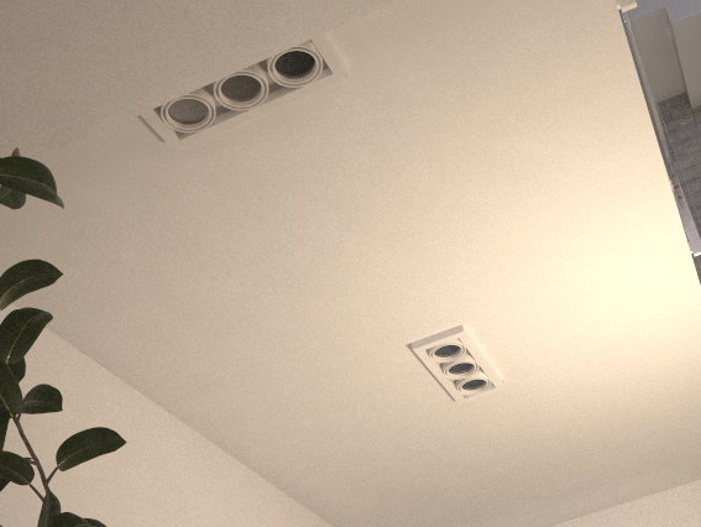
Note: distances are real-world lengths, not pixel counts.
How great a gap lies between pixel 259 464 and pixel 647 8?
164 inches

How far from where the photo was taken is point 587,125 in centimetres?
398

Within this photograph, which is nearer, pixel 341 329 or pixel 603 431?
pixel 341 329

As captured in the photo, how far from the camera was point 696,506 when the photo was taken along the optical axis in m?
6.77

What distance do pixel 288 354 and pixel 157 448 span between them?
2.40ft

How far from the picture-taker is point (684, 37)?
24.7 feet

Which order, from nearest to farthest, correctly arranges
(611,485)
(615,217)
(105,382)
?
1. (615,217)
2. (105,382)
3. (611,485)

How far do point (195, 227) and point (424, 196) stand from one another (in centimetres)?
86

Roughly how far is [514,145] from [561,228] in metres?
0.59

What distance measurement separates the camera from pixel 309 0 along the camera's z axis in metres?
3.21

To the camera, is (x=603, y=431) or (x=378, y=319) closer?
(x=378, y=319)

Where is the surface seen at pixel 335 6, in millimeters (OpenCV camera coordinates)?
(-38, -726, 3241)

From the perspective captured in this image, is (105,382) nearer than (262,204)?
No

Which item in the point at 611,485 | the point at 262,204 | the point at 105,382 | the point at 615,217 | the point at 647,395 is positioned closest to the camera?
the point at 262,204

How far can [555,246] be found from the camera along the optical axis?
455 centimetres

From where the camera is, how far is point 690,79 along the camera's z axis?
786cm

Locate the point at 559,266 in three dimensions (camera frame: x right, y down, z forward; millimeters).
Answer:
(895, 11, 4669)

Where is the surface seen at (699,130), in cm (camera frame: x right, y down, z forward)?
(254, -97, 799)

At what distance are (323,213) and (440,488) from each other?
2.72 meters

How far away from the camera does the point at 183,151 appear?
381 centimetres

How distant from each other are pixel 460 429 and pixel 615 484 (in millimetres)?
1504

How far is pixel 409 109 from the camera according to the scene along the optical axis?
379cm

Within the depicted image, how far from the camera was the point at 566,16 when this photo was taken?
11.7 ft
